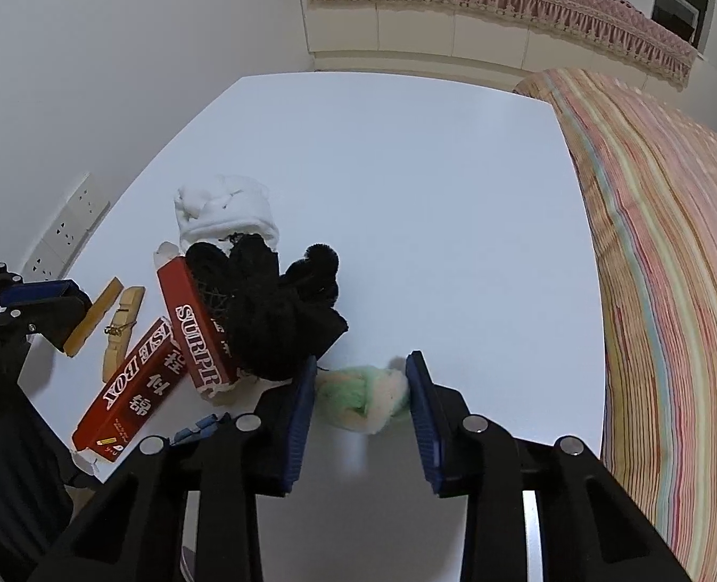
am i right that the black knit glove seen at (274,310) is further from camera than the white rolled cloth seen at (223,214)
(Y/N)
N
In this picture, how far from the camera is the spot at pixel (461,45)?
1.121 m
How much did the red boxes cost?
Can't tell from the photo.
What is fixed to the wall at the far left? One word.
Sockets
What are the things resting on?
They are resting on a smooth white tabletop.
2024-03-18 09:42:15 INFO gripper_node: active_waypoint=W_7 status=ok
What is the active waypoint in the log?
The active waypoint is W_7.
